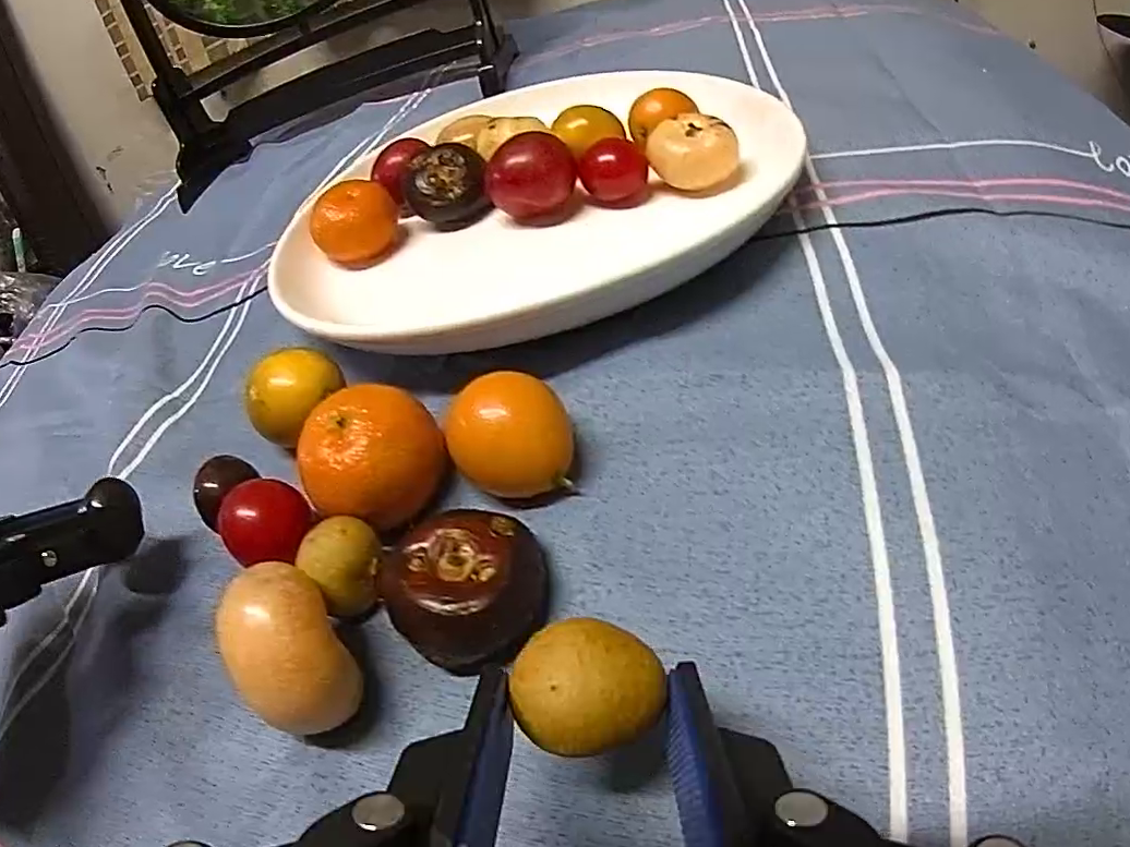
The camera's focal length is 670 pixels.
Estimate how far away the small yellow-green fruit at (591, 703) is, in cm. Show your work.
Real size ≈ 2.5 cm
Opposite edges: (575, 618), (602, 755)
Size in the image = √((602 − 575)² + (755 − 618)²) = 140 px
Depth = focal length × real size / size in the image = 670 × 2.5 / 140 = 12.0 cm
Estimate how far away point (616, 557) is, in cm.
17.7
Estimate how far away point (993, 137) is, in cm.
25.5
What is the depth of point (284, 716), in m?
0.15
